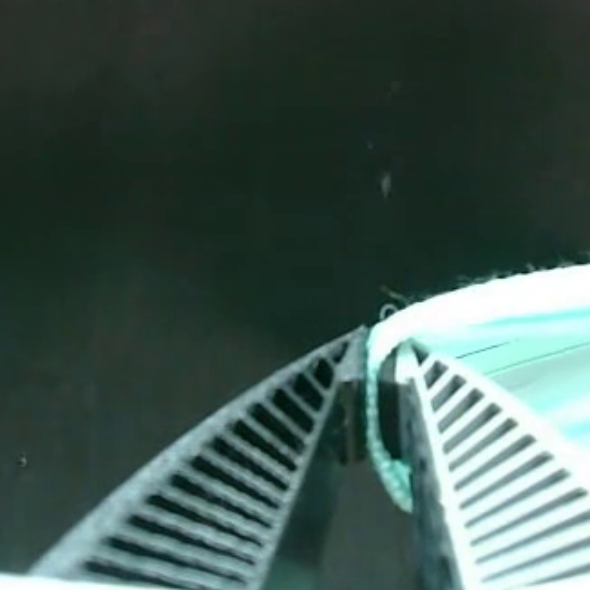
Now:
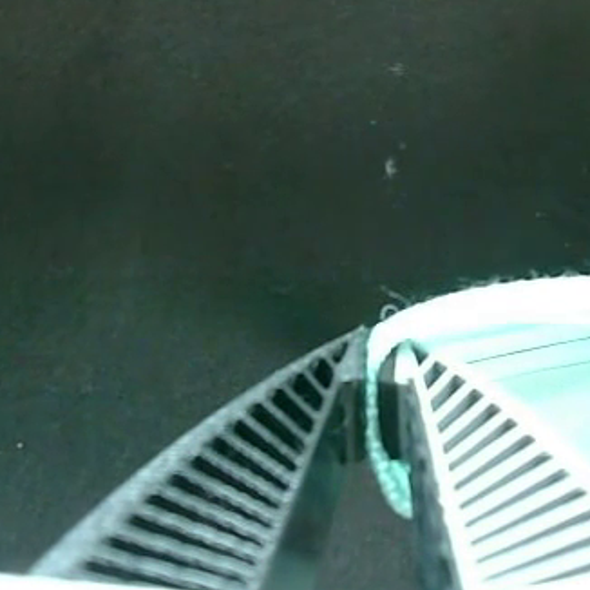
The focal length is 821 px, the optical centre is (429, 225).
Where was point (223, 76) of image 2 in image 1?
[226, 94]
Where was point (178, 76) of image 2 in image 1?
[182, 94]
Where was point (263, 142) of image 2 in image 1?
[265, 157]
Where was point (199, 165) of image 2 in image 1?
[203, 180]
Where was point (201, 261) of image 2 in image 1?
[205, 273]
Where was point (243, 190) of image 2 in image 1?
[245, 205]
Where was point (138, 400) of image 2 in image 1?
[144, 409]
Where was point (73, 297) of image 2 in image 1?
[80, 309]
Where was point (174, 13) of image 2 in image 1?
[178, 33]
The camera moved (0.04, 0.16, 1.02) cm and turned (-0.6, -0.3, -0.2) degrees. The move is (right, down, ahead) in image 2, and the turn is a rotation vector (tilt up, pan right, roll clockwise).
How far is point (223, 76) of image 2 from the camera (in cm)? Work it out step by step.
Same point in image 1: (226, 94)
Lens distortion: small
With the camera's turn undone = (226, 94) rotated by (0.6, 0.3, 0.2) degrees = (231, 85)
Disparity in y = 85 - 76 = 9 px, too small to triangulate
Estimated depth ~ 32.6 cm
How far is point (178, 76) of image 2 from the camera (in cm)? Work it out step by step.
Same point in image 1: (182, 94)
Lens distortion: small
With the camera's turn undone = (182, 94) rotated by (0.6, 0.3, 0.2) degrees = (187, 85)
Disparity in x = 187 - 178 = 9 px, too small to triangulate
Estimated depth ~ 32.4 cm
